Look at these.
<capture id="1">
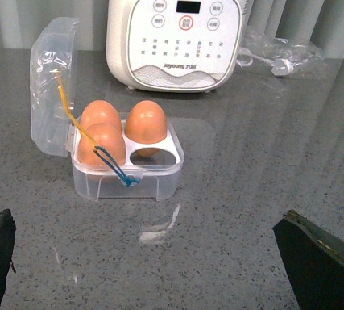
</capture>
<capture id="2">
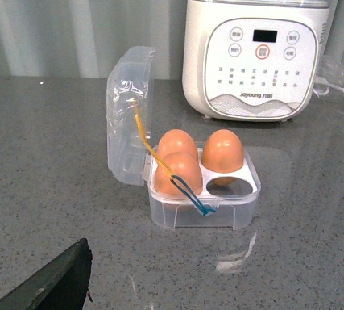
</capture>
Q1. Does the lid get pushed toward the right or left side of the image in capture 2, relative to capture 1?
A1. right

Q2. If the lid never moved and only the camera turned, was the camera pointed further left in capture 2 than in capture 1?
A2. yes

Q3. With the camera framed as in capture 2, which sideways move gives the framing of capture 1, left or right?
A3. right

